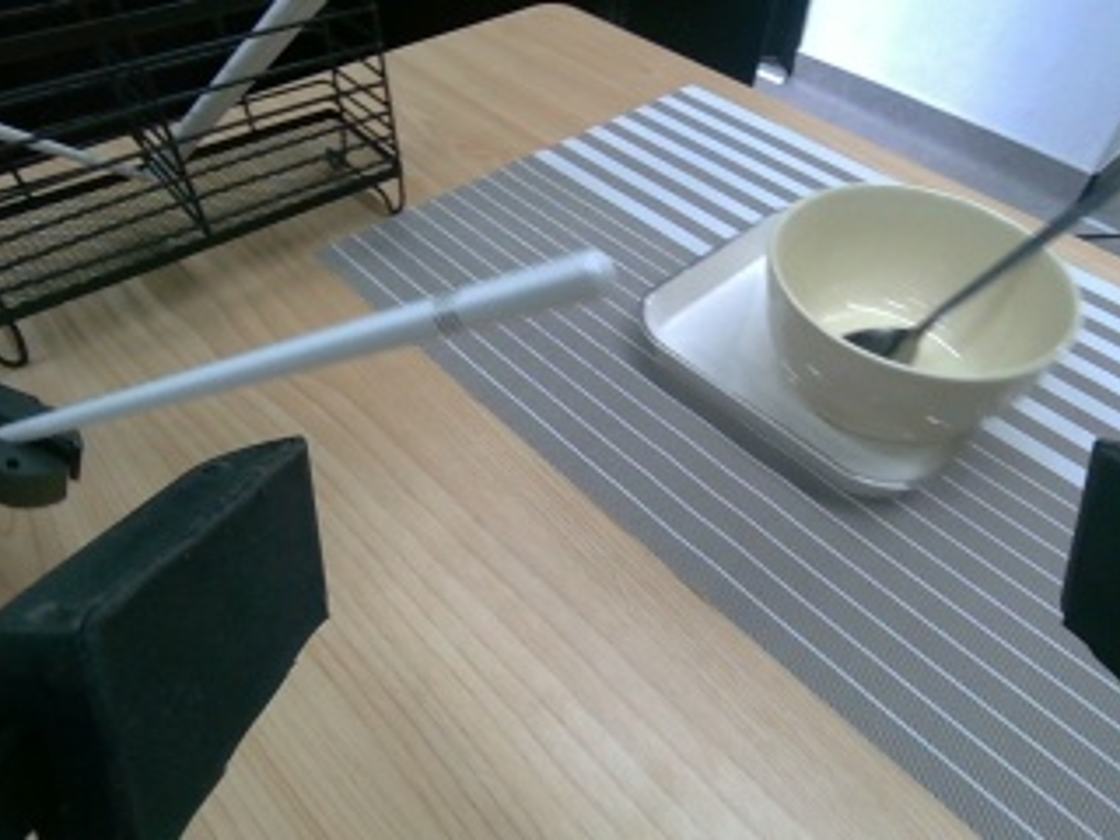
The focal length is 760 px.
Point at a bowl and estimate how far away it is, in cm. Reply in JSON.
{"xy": [876, 250], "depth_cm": 34.4}
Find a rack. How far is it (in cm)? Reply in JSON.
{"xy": [33, 225], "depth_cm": 40.1}
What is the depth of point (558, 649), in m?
0.258
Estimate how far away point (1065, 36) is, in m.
1.464
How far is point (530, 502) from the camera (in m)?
0.297
